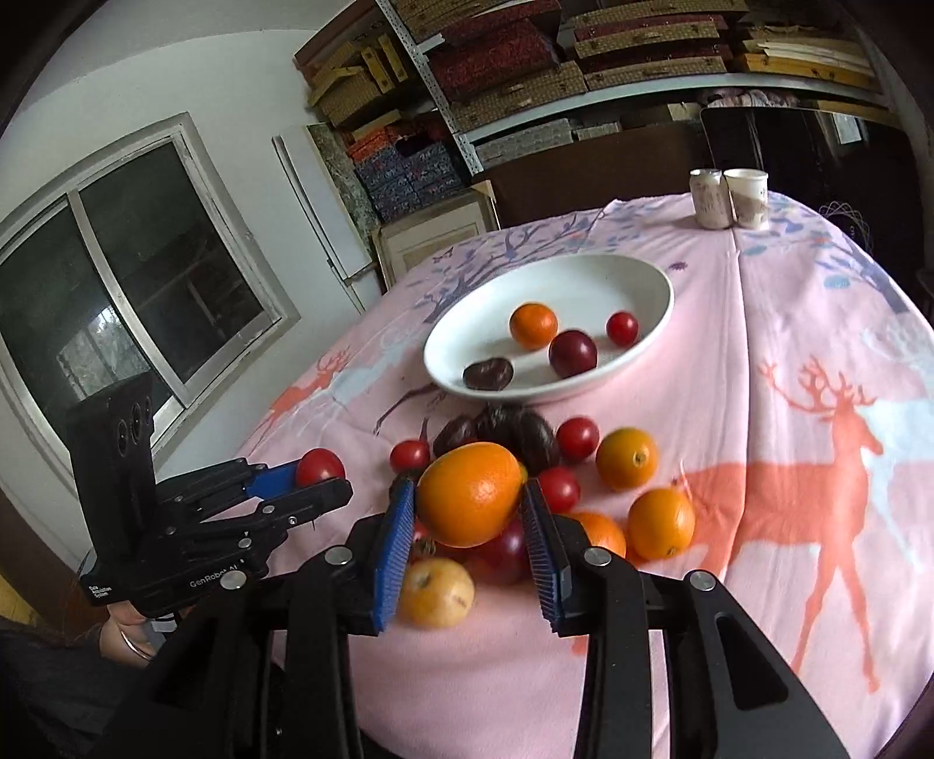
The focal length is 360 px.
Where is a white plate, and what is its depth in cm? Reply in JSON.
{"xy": [585, 288], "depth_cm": 39.6}
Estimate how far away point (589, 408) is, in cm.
26.6
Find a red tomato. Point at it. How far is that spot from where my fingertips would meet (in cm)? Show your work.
Where the fingertips would meet: at (472, 497), depth ~ 12.9 cm
Red tomato: at (578, 436), depth ~ 22.2 cm
Forward = object depth - fingertip depth = 22.2 - 12.9 = 9.3 cm
Right of the fingertips ~ 6.8 cm
Down from the fingertips ~ -1.2 cm
Distance = sqrt(forward**2 + right**2 + down**2) = sqrt(9.3**2 + 6.8**2 + (-1.2)**2) = 11.6 cm
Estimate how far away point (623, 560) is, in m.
0.075
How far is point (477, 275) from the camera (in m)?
0.615
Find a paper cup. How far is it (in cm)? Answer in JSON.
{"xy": [708, 188], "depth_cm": 37.7}
